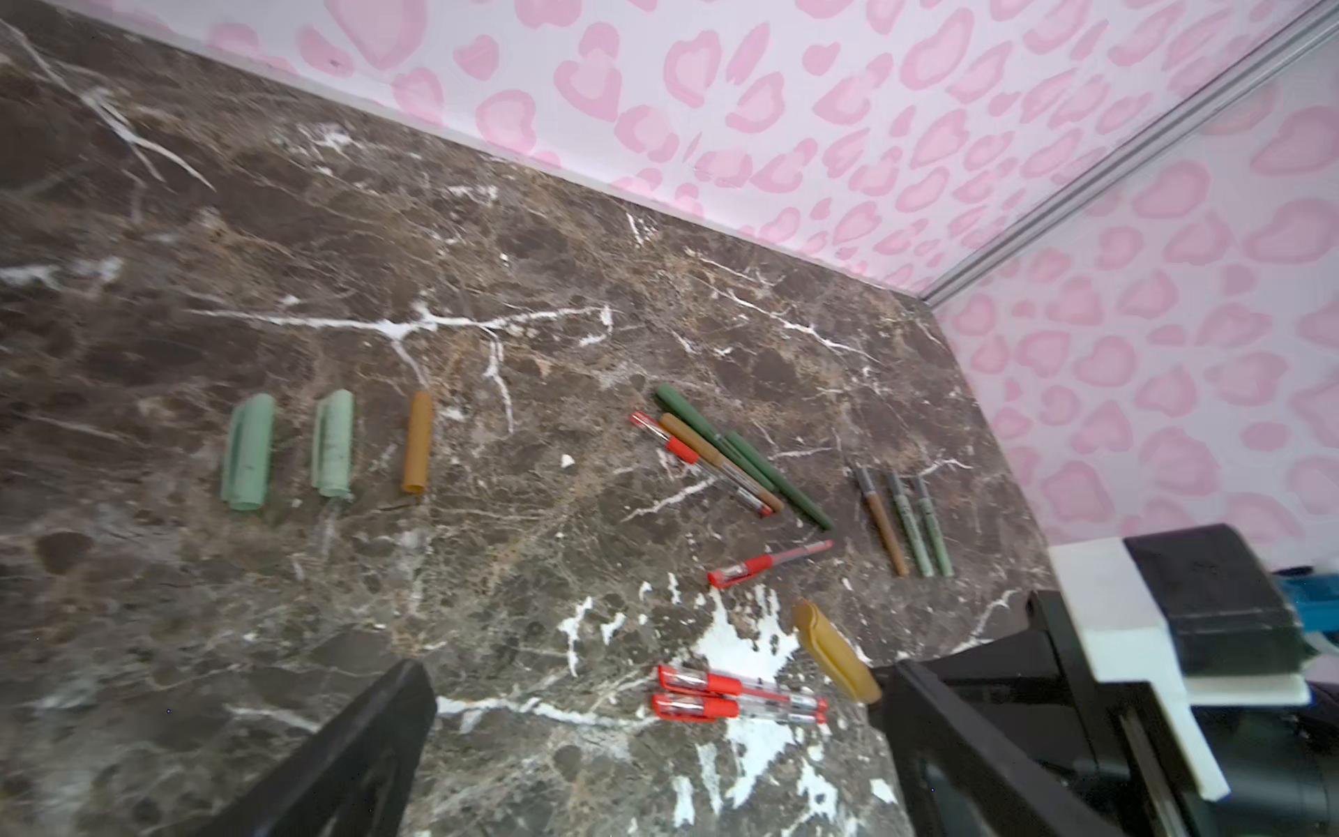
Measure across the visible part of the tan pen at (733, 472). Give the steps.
Actual size ≈ 13.7 cm
Edge pixels: (662, 415), (780, 511)
Size in pixels = √((780 − 662)² + (511 − 415)²) = 152 px
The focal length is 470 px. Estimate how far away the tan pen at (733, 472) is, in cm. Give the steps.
Distance = focal length × actual size ÷ size in pixels = 470 × 13.7 ÷ 152 = 42.4 cm
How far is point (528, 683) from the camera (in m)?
0.270
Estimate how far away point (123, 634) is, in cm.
19.9
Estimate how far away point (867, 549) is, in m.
0.473
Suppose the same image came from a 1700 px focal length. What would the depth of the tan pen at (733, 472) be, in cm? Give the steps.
Distance = focal length × actual size ÷ size in pixels = 1700 × 13.7 ÷ 152 = 153.2 cm
